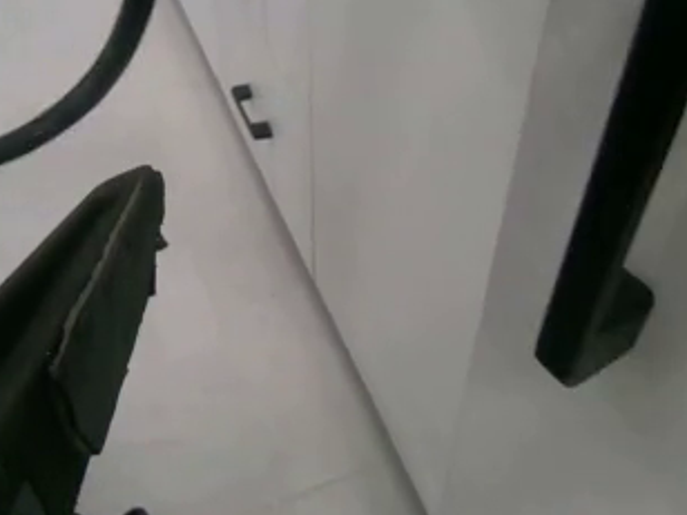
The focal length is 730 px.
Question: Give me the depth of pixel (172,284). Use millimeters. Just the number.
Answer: 957

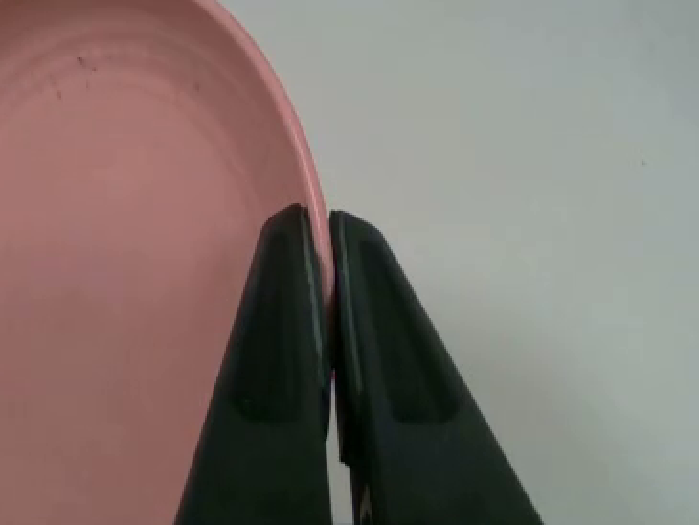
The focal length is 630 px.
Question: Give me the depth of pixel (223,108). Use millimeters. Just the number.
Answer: 147

